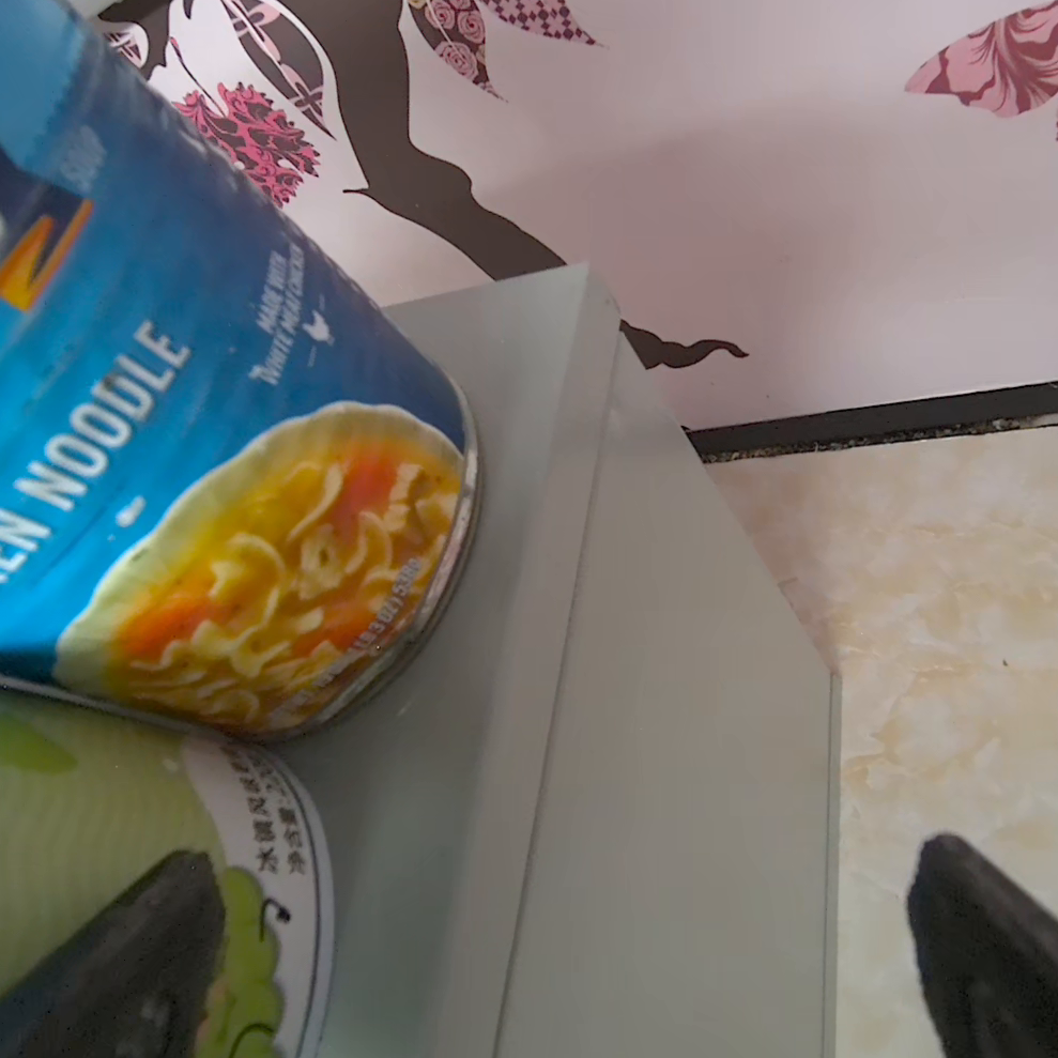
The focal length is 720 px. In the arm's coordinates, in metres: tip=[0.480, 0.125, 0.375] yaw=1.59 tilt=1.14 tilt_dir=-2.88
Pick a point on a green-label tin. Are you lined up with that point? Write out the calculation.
Green-label tin: pixel (41, 861)
Spot straight below the gripper: (885, 975)
Error right in the image ≈ -0.048 m
Error up in the image ≈ 0.000 m
Image right, in the arm's axes = (cos(yaw), sin(yaw)) = (cos(1.59), sin(1.59)) = (-0.019, 1.000)
Image up, in the arm's axes = (-sin(yaw), cos(yaw)) = (-1.000, -0.019)
Move = error right × image right + error up × image up = -0.048 × (-0.019, 1.000) + 0.000 × (-1.000, -0.019) = (0.001, -0.048) m
Target = tip + move = (0.480, 0.125) + (0.001, -0.048) = (0.481, 0.077) m
Distance to move = √(0.001² + (-0.048)²) = 0.048 m
Lined up (within 0.02 m)? 0.048 ≥ 0.02, so no
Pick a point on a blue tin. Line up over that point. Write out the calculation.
Blue tin: pixel (9, 361)
Spot straight below the gripper: (885, 975)
Error right in the image ≈ -0.027 m
Error up in the image ≈ 0.040 m
Image right, in the arm's axes = (cos(yaw), sin(yaw)) = (cos(1.59), sin(1.59)) = (-0.019, 1.000)
Image up, in the arm's axes = (-sin(yaw), cos(yaw)) = (-1.000, -0.019)
Move = error right × image right + error up × image up = -0.027 × (-0.019, 1.000) + 0.040 × (-1.000, -0.019) = (-0.039, -0.028) m
Target = tip + move = (0.480, 0.125) + (-0.039, -0.028) = (0.441, 0.097) m
Distance to move = √((-0.039)² + (-0.028)²) = 0.048 m
Already lined up (within 0.02 m)? 0.048 ≥ 0.02, so no
